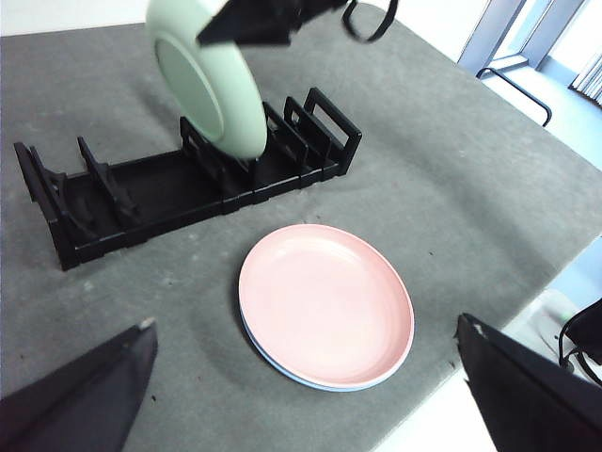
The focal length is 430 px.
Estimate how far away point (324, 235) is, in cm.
53.2
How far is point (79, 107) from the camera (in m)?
0.61
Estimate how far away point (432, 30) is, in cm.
146.8
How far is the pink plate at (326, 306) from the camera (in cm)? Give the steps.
Physical size ≈ 19.9 cm
Opposite edges: (251, 250), (401, 362)
Size in the image = √((401 - 251)² + (362 - 250)²) = 187 px
Depth = focal length × physical size / size in the image = 430 × 19.9 / 187 = 45.8 cm
